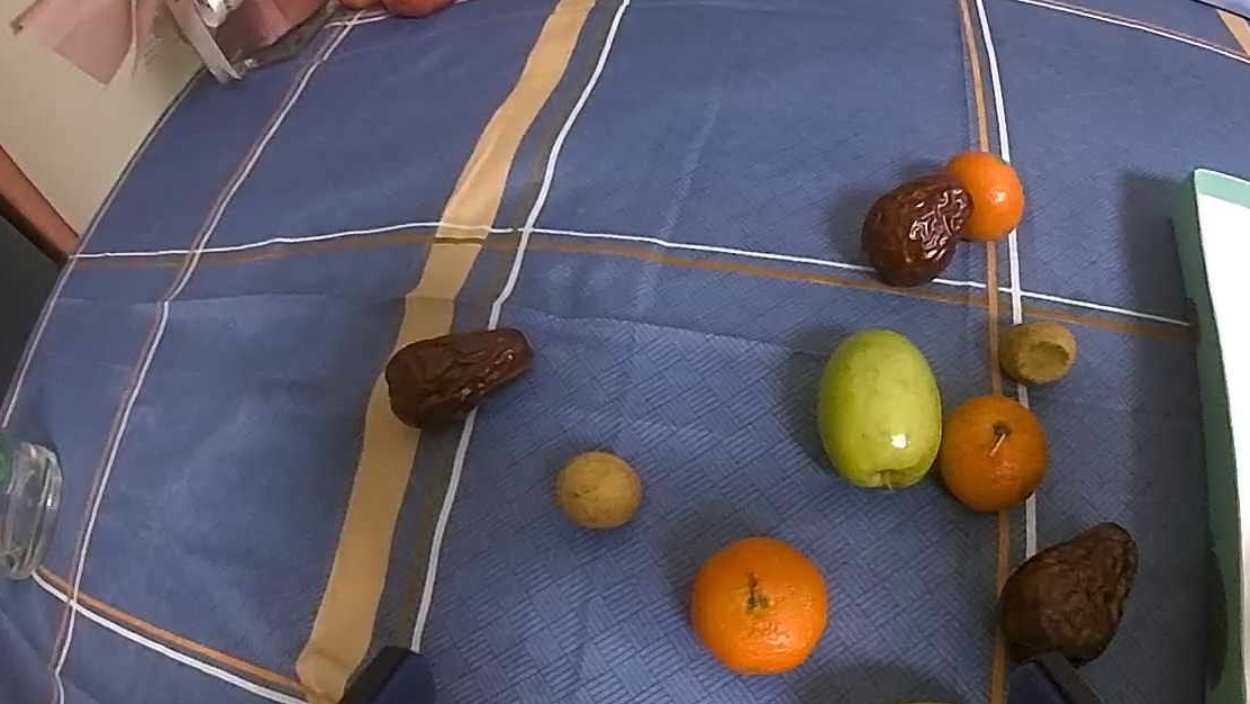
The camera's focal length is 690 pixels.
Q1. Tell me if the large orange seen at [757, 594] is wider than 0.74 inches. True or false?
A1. True.

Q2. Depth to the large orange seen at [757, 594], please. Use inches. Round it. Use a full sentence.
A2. The depth of the large orange seen at [757, 594] is 7 inches.

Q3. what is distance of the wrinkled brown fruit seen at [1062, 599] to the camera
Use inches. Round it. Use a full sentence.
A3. The picture puts the wrinkled brown fruit seen at [1062, 599] at a depth of 7 inches.

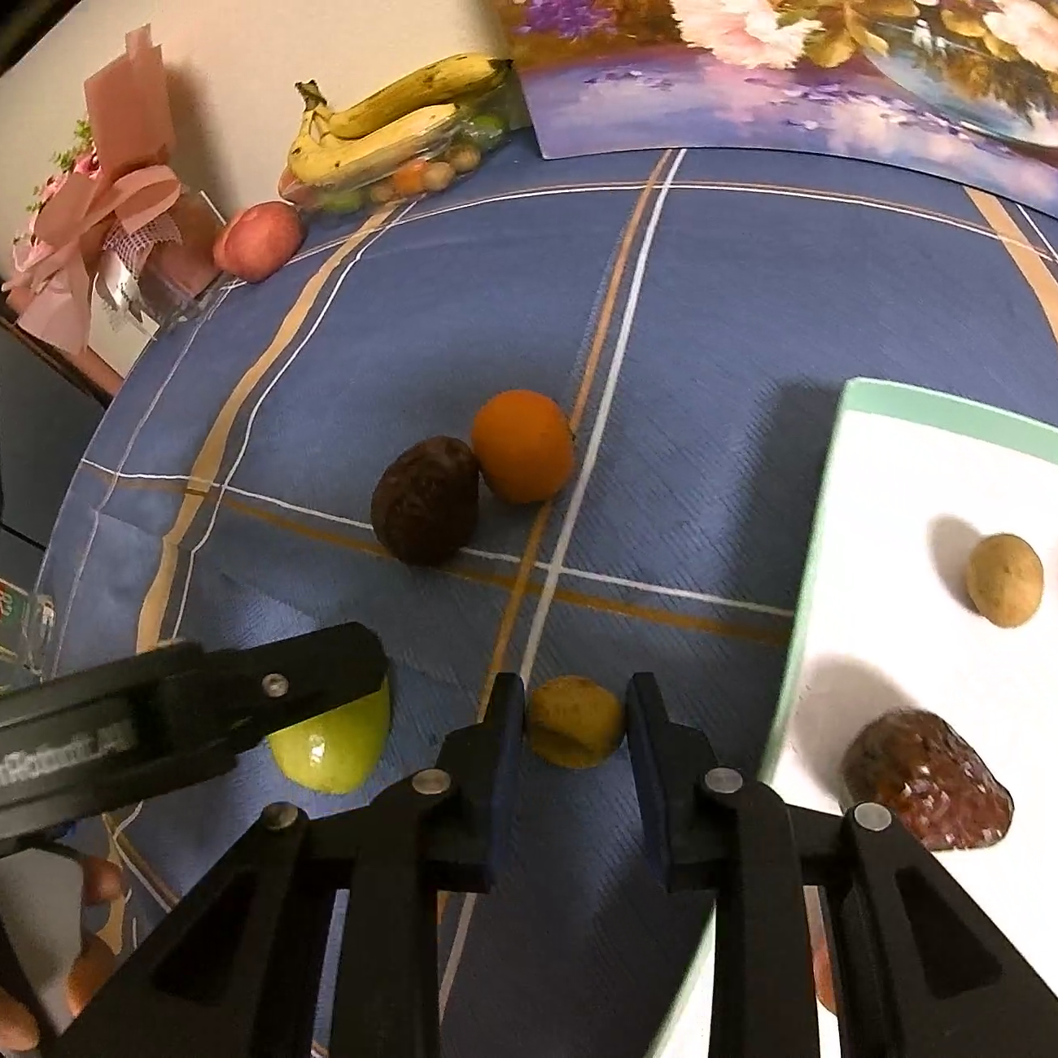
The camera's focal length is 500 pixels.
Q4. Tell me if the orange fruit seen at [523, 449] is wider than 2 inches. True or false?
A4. False.

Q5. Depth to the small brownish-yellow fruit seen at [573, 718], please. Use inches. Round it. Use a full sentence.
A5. The depth of the small brownish-yellow fruit seen at [573, 718] is 4 inches.

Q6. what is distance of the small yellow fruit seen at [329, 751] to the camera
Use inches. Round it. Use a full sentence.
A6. The picture puts the small yellow fruit seen at [329, 751] at a depth of 5 inches.

